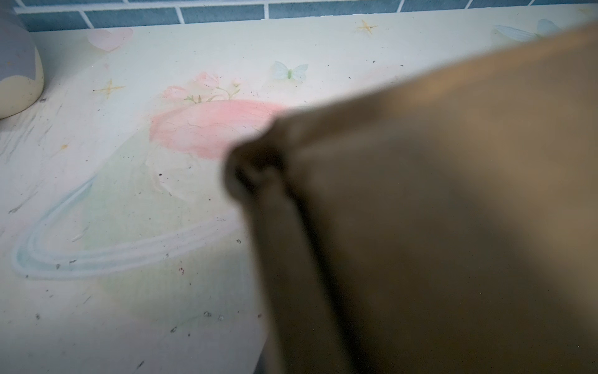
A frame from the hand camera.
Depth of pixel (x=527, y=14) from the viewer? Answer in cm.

Approximately 33.1cm.

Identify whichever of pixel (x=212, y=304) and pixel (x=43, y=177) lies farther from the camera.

I'd go with pixel (x=43, y=177).

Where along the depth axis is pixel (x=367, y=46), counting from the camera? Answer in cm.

28.0cm or so.

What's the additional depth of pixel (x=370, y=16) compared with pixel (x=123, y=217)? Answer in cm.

The gap is 14.8cm.

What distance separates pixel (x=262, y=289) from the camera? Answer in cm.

Estimated at 14.6cm.

